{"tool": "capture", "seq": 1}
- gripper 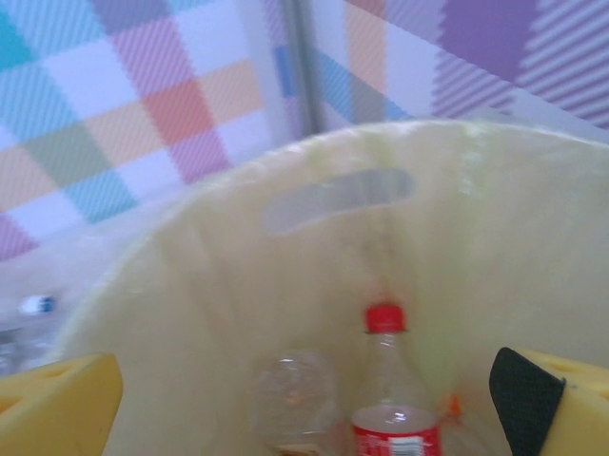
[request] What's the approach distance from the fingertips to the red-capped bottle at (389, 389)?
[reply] around 4.9 inches
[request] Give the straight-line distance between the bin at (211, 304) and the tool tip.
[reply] around 4.7 inches
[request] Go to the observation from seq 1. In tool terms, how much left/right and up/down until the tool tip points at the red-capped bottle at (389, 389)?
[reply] right 2.5 inches / down 6.0 inches
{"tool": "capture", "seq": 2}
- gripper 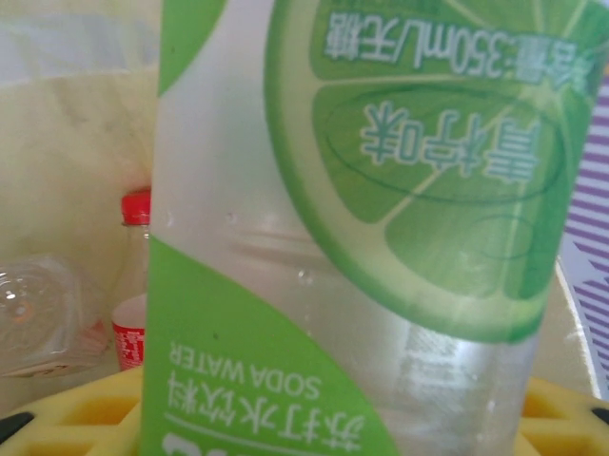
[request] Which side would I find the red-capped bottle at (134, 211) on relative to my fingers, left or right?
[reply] left
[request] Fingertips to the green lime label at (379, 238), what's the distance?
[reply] around 2.1 inches
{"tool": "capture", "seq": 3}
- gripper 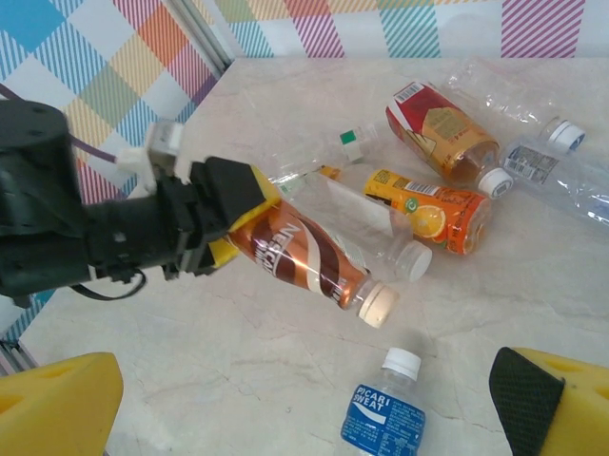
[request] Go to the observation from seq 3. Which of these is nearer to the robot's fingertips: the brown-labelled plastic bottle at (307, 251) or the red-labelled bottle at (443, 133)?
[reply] the brown-labelled plastic bottle
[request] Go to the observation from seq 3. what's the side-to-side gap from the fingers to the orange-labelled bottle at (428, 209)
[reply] right 5.0 inches
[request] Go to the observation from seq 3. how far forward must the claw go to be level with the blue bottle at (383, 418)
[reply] around 5.1 inches
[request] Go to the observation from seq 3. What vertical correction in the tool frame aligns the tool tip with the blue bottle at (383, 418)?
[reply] down 7.6 inches
